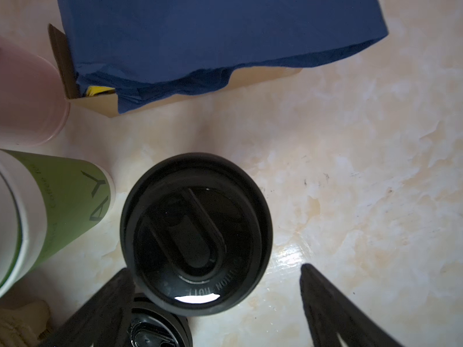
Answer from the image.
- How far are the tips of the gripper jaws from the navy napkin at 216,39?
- About 0.131 m.
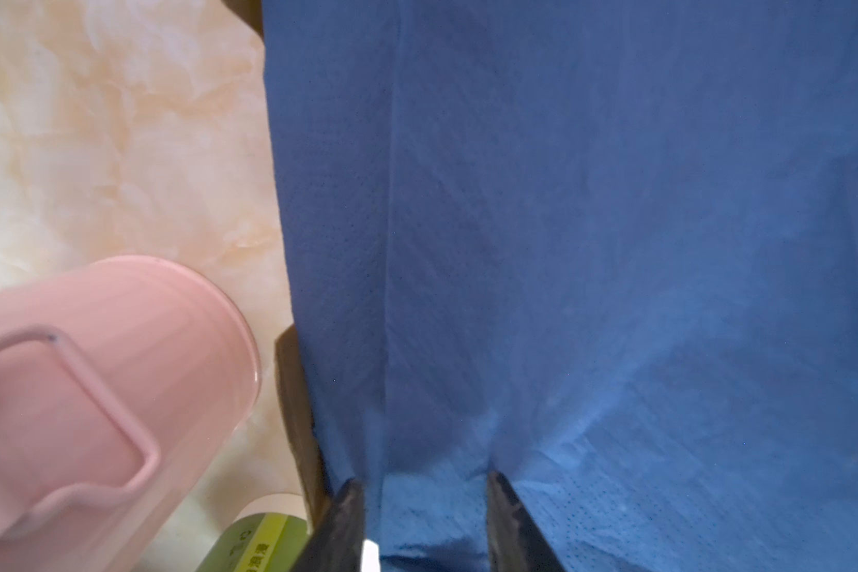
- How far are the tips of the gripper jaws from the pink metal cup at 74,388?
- About 0.092 m.
